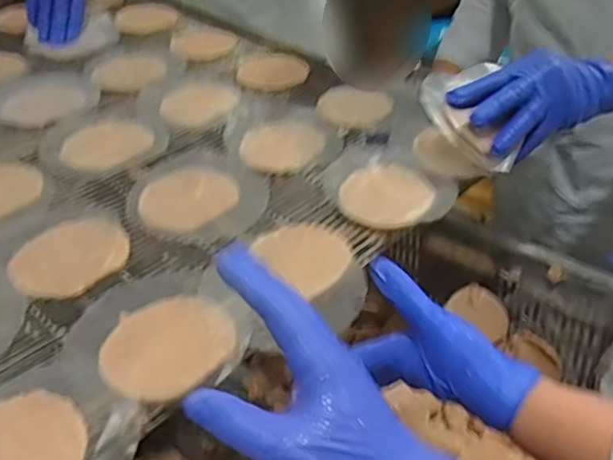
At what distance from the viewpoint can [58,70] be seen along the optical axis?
743 mm

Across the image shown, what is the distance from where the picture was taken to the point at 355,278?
455mm

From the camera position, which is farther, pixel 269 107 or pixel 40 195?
pixel 269 107

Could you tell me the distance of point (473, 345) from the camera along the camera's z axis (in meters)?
0.393

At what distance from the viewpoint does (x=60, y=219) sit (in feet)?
1.718

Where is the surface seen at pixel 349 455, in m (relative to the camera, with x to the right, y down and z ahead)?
(0.020, 0.103, 0.270)

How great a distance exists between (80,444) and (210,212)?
22.4 cm

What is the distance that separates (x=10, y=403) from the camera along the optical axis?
14.56 inches

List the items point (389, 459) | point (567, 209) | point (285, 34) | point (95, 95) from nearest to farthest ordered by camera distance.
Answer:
point (389, 459) < point (95, 95) < point (567, 209) < point (285, 34)

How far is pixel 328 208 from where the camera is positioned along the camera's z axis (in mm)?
522

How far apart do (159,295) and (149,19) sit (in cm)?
56.3

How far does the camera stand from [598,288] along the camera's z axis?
65.3 centimetres

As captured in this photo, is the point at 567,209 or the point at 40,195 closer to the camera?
the point at 40,195

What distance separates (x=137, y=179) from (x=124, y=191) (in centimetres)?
1.9

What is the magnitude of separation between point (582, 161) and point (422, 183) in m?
0.423

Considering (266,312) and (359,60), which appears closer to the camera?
(266,312)

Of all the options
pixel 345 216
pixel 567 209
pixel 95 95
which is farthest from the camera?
pixel 567 209

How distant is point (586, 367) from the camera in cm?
72.8

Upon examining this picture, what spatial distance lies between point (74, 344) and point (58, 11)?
0.574 m

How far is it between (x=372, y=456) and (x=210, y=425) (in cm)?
7.8

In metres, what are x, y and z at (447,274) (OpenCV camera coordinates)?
(0.197, 0.062, 0.819)

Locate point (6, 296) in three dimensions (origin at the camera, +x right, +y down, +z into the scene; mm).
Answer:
(-220, 49, 449)

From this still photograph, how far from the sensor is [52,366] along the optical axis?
40.6 centimetres
